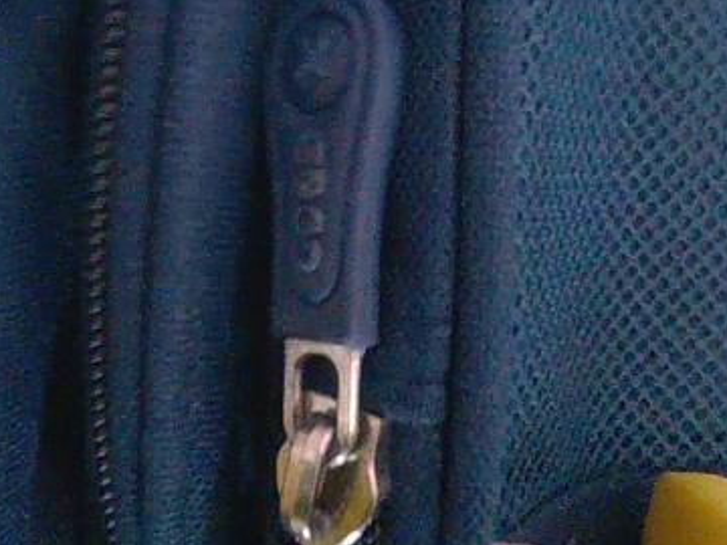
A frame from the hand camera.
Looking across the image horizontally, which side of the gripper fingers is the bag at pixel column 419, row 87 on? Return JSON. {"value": "right"}
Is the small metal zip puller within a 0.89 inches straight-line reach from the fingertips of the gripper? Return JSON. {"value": false}
